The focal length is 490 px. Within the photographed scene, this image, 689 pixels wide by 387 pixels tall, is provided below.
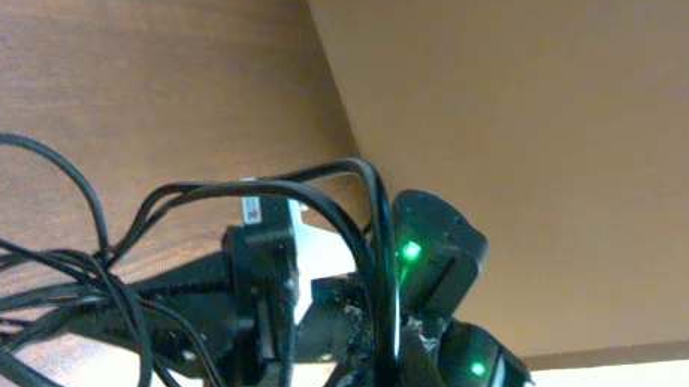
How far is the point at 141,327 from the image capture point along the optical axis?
0.263m

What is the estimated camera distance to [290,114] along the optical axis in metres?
0.819

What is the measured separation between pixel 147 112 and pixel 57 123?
0.104 metres

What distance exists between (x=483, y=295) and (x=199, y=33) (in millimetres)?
644

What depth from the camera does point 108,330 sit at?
26.9 centimetres

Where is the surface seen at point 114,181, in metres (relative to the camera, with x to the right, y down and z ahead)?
(-0.237, -0.013, 0.528)

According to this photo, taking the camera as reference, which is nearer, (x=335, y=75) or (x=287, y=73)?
(x=287, y=73)

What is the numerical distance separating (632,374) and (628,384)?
0.072 feet

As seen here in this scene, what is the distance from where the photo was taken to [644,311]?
74.1 centimetres

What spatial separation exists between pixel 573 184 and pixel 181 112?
1.976ft

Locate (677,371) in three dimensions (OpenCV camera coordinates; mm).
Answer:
(535, 287, 729)

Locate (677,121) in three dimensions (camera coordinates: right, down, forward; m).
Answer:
(0.496, -0.107, 0.669)

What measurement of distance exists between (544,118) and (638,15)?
203 mm

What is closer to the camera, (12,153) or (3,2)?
(12,153)

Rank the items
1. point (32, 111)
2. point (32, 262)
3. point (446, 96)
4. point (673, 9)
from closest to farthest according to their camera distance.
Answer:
point (32, 262) → point (32, 111) → point (673, 9) → point (446, 96)

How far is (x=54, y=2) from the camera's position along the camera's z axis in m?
0.528

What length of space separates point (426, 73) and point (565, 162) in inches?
11.41

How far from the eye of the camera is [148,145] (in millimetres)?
574

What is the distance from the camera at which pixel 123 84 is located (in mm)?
568

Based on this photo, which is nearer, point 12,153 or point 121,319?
point 121,319

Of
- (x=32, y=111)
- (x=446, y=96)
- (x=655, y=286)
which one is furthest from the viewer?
(x=446, y=96)

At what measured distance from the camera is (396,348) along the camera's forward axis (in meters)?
0.083

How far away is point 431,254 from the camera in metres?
0.279
